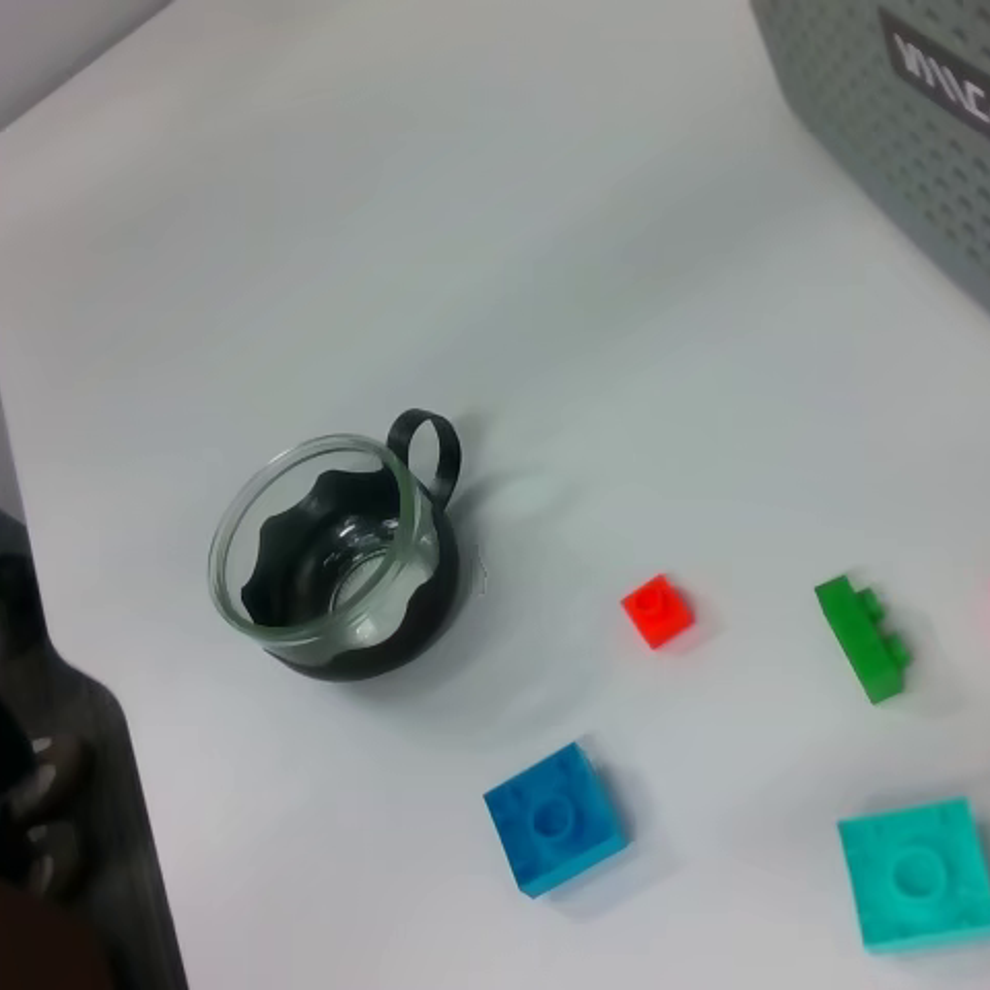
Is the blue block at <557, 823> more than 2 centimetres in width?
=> Yes.
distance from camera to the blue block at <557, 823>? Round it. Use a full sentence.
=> The blue block at <557, 823> appears at a camera distance of 35 centimetres.
